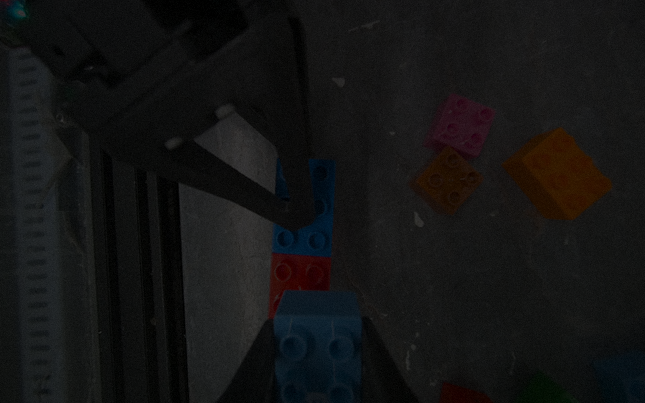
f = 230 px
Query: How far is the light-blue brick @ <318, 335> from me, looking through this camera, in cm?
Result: 7.9
